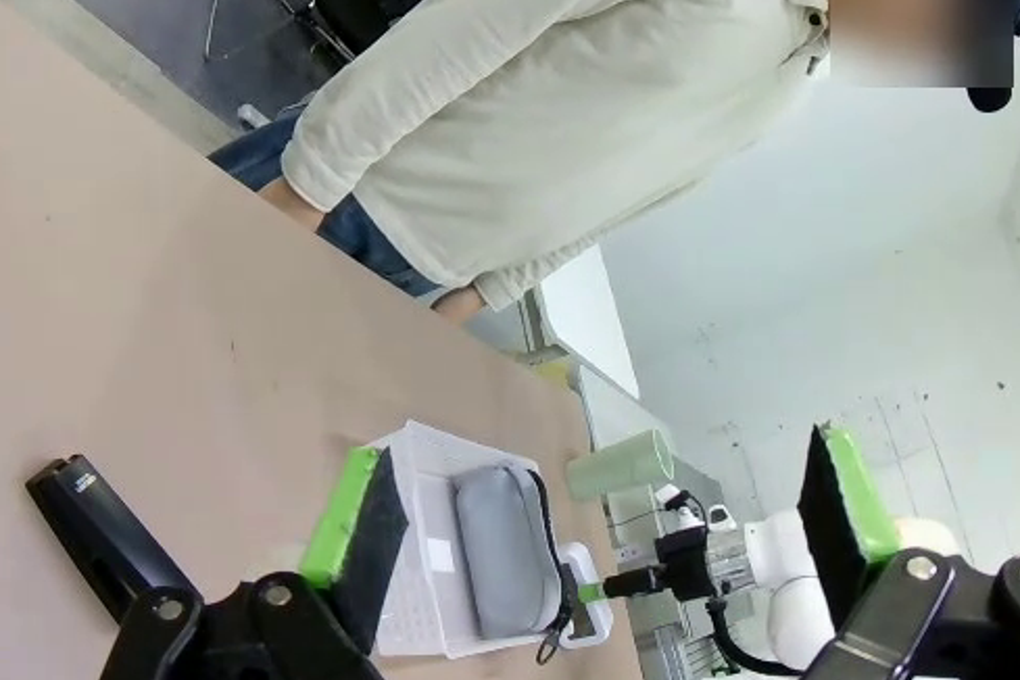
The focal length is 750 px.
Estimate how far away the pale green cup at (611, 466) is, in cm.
119.6
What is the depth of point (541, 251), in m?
0.967
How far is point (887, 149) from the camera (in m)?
2.755
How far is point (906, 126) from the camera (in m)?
2.680
